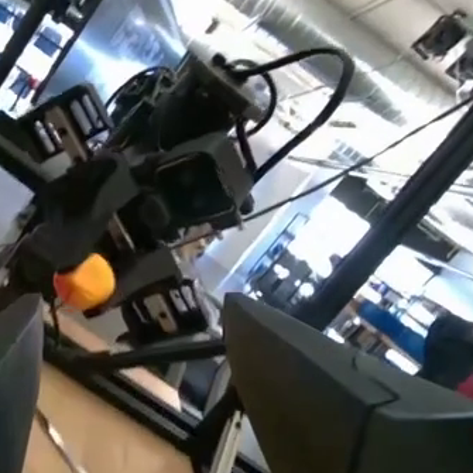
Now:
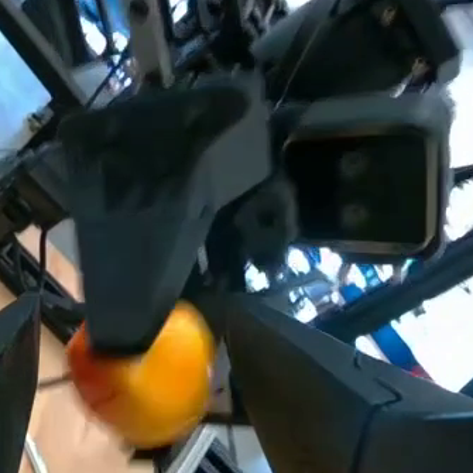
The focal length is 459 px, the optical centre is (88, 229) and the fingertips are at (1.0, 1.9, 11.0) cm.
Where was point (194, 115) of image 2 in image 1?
[97, 173]
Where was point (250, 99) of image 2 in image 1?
[117, 161]
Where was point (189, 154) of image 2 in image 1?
[95, 193]
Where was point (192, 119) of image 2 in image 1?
[96, 175]
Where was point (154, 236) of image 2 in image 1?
[78, 230]
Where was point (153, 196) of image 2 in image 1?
[81, 215]
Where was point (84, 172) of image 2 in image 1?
[55, 211]
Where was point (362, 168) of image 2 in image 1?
[191, 178]
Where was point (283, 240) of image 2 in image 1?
[163, 223]
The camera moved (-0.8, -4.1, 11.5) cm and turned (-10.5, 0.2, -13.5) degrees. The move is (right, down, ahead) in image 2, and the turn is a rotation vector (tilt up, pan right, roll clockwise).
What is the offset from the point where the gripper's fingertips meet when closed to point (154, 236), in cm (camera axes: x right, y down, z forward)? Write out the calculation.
Same point in image 1: (78, 230)
Lens distortion: small
Without the rotation = (78, 230) rotated by (10.5, -0.2, 13.5) degrees = (86, 143)
Shift in y = 143 - 236 = -93 px
Pixels from centre = 143 - 229 = -86 px
Depth = (focal length · move down - pixels from centre · move ahead) / shift = (459 · (-4.1) - (-86) · 11.5) / (-93) = (-1881.9 - (-989)) / (-93) = -892.9 / (-93) = 9.6 cm
Right of the camera = (x - centre x) · depth / focal length = (154 - 88) · 9.6 / 459 = 1.4 cm
Down from the camera = (y - centre y) · depth / focal length = (236 - 229) · 9.6 / 459 = 0.1 cm
From the fingertips = (right, down, depth) - fingertips = (1.4, 0.1, 9.6) - (1.0, 1.9, 11.0) = (0.4, -1.8, -1.4) cm
Between the fingers? no
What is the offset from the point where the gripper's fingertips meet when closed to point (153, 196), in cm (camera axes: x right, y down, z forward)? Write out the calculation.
Same point in image 1: (81, 215)
Lens distortion: small
Without the rotation = (81, 215) rotated by (10.5, -0.2, 13.5) degrees = (93, 129)
Shift in y = 129 - 196 = -67 px
Pixels from centre = 129 - 229 = -100 px
Depth = (focal length · move down - pixels from centre · move ahead) / shift = (459 · (-4.1) - (-100) · 11.5) / (-67) = (-1881.9 - (-1150)) / (-67) = -731.9 / (-67) = 10.9 cm
Right of the camera = (x - centre x) · depth / focal length = (153 - 88) · 10.9 / 459 = 1.5 cm
Down from the camera = (y - centre y) · depth / focal length = (196 - 229) · 10.9 / 459 = -0.8 cm
From the fingertips = (right, down, depth) - fingertips = (1.5, -0.8, 10.9) - (1.0, 1.9, 11.0) = (0.5, -2.7, -0.1) cm
Between the fingers? no
